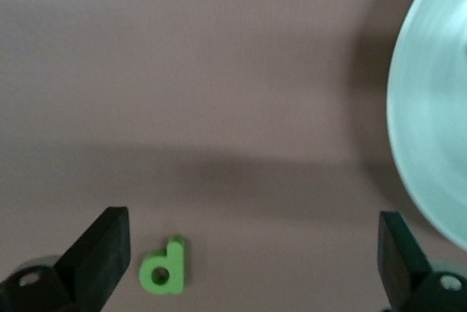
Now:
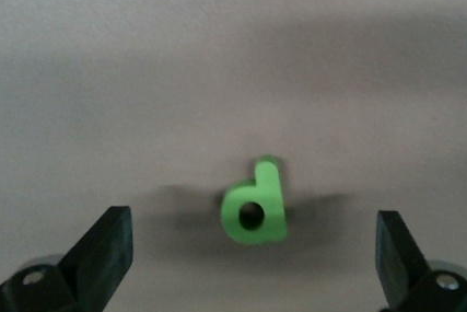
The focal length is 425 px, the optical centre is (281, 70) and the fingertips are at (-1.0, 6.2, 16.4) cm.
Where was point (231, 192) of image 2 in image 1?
[148, 259]
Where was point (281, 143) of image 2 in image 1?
[189, 228]
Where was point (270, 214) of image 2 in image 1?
[173, 275]
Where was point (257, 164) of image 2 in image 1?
[169, 242]
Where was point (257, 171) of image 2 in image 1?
[168, 247]
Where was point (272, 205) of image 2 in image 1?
[176, 270]
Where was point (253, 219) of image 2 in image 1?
[161, 278]
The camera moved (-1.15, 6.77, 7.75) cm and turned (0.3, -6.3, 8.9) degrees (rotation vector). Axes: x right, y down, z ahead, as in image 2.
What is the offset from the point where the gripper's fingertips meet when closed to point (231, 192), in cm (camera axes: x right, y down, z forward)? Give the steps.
In image 1: (148, 259)
Lens distortion: small
With the camera's turn undone = (148, 259) rotated by (-0.3, 6.3, -8.9) degrees = (227, 271)
Disparity in y = 271 - 192 = 79 px
Pixels from centre = 271 - 70 = 201 px
Depth = (focal length × move down - pixels from centre × move ahead) / disparity = (425 × 6.77 - 201 × 7.75) / 79 = (2877.25 - 1557.75) / 79 = 1319.5 / 79 = 16.7 cm
Right of the camera = (x - centre x) × depth / focal length = (231 - 281) × 16.7 / 425 = -2.0 cm
Down from the camera = (y - centre y) × depth / focal length = (192 - 70) × 16.7 / 425 = 4.8 cm
From the fingertips = (right, down, depth) - fingertips = (-2.0, 4.8, 16.7) - (-1.0, 6.2, 16.4) = (-1.0, -1.4, 0.3) cm
Between the fingers? maybe
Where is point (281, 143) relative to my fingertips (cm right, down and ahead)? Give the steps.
In image 1: (189, 228)
Lens distortion: small
With the camera's turn undone = (189, 228) rotated by (-0.3, 6.3, -8.9) degrees = (262, 237)
Disparity in y = 237 - 143 = 94 px
Pixels from centre = 237 - 70 = 167 px
Depth = (focal length × move down - pixels from centre × move ahead) / disparity = (425 × 6.77 - 167 × 7.75) / 94 = (2877.25 - 1294.25) / 94 = 1583 / 94 = 16.8 cm
Right of the camera = (x - centre x) × depth / focal length = (281 - 281) × 16.8 / 425 = 0.0 cm
Down from the camera = (y - centre y) × depth / focal length = (143 - 70) × 16.8 / 425 = 2.9 cm
From the fingertips = (right, down, depth) - fingertips = (0.0, 2.9, 16.8) - (-1.0, 6.2, 16.4) = (1.0, -3.3, 0.4) cm
Between the fingers? no
